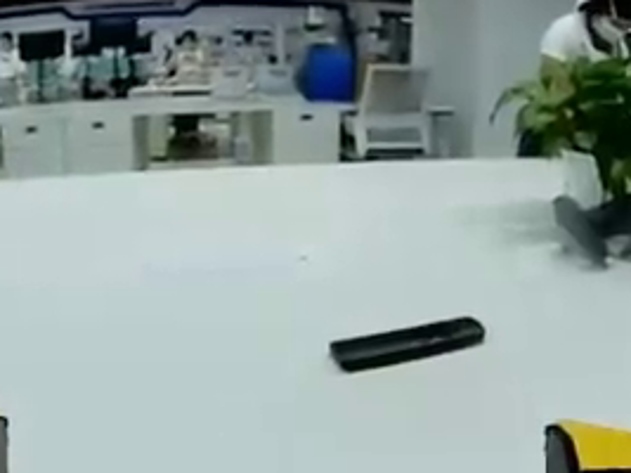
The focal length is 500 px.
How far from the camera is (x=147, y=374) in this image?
391 millimetres

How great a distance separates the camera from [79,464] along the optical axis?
285mm

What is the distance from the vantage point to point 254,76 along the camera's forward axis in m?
3.29

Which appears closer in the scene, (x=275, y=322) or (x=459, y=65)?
(x=275, y=322)

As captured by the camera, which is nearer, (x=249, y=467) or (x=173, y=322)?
(x=249, y=467)

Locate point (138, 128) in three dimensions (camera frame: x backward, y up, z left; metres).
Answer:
(-2.678, 0.601, 1.011)

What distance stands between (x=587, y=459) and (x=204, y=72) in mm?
3806

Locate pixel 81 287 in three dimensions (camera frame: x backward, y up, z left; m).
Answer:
(-0.534, -0.065, 0.269)

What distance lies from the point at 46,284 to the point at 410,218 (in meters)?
0.55

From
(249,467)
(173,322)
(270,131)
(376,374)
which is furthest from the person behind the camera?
(270,131)

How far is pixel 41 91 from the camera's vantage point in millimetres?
4061

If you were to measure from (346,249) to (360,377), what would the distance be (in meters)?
0.29

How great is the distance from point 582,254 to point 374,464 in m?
0.50

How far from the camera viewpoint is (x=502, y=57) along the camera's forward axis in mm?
2698

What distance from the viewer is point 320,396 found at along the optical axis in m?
0.38

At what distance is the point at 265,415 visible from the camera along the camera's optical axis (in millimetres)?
357

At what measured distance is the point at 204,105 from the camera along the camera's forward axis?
2703 mm

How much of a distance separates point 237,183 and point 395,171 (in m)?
0.37

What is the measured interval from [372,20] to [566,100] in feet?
13.30

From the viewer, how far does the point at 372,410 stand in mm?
365

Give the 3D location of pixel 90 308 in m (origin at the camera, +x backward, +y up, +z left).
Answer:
(-0.490, -0.082, 0.236)

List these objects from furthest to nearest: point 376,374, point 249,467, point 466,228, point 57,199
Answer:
point 57,199 > point 466,228 > point 376,374 > point 249,467

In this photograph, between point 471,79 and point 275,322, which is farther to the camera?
point 471,79
